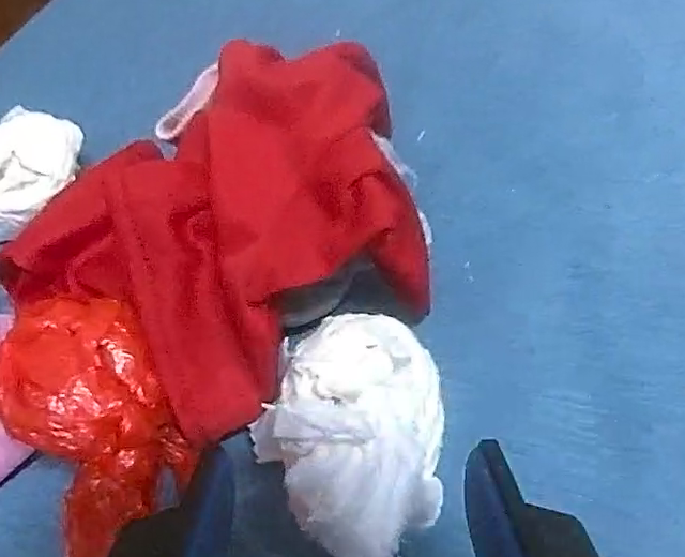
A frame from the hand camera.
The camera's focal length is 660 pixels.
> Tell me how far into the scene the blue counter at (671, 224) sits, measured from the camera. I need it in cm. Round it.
The depth is 21 cm.
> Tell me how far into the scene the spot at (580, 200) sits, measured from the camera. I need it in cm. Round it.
The depth is 23 cm.
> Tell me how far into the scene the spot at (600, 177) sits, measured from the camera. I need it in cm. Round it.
The depth is 23 cm.
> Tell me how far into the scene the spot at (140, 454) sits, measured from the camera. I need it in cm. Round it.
The depth is 16 cm.
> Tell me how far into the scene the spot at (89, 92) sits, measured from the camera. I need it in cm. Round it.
The depth is 33 cm.
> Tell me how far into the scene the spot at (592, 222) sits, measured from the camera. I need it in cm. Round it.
The depth is 22 cm.
